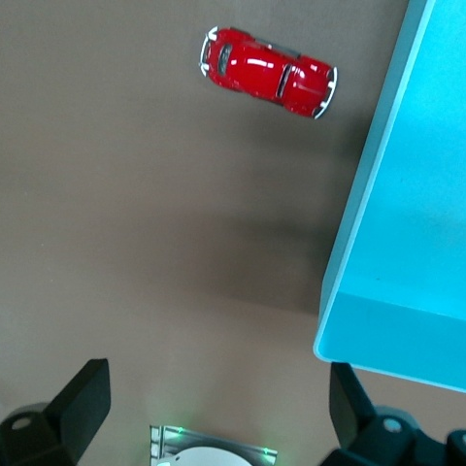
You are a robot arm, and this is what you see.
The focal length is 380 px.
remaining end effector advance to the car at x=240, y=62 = 15.8 cm.
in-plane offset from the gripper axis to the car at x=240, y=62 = 0.6 cm right, then 18.1 cm up.
